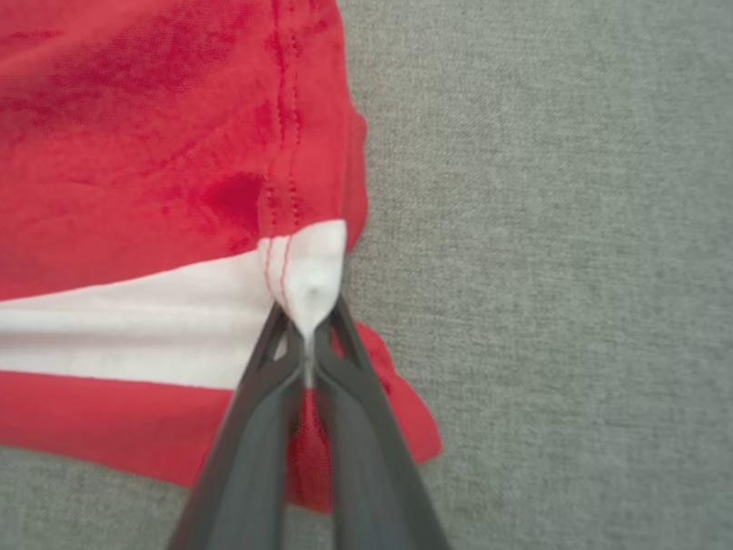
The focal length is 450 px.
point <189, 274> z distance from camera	9.9 cm
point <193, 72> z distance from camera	11.2 cm
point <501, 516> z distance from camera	10.1 cm
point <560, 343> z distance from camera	11.1 cm
